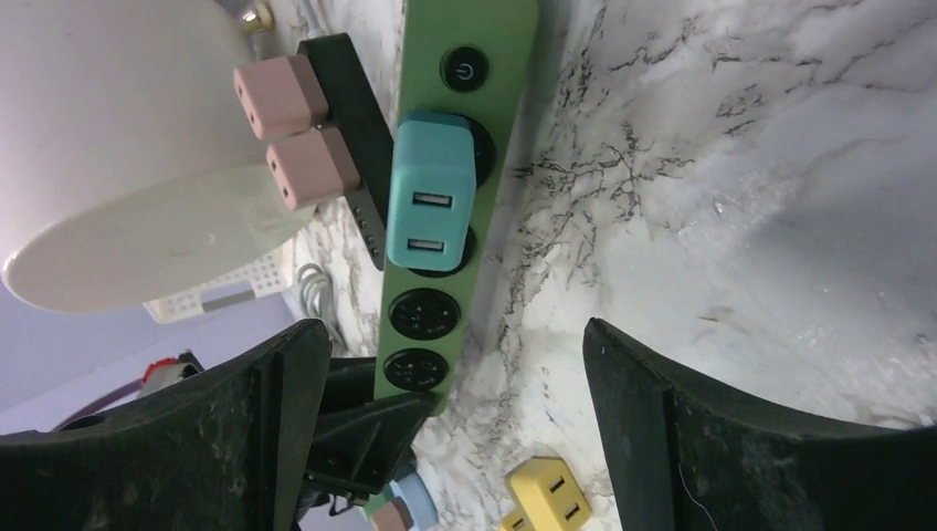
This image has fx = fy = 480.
Consider two claims. First: the green power strip is farther from the lens than the pink block near <281, 96>. Second: the pink block near <281, 96> is farther from the lens than the green power strip. Which one is correct, the first claim or the second claim? -> the second claim
When the pink block near <281, 96> is dragged toward the photo's centre, which side of it leads, right or left? -> right
With two side-by-side cameras at this spot, which would have the smaller pixel offset between views: the pink block near <281, 96> or the green power strip? -> the pink block
Which way in the image should the pink block near <281, 96> be dragged so it ends up nearer the green power strip, right or left? -> right
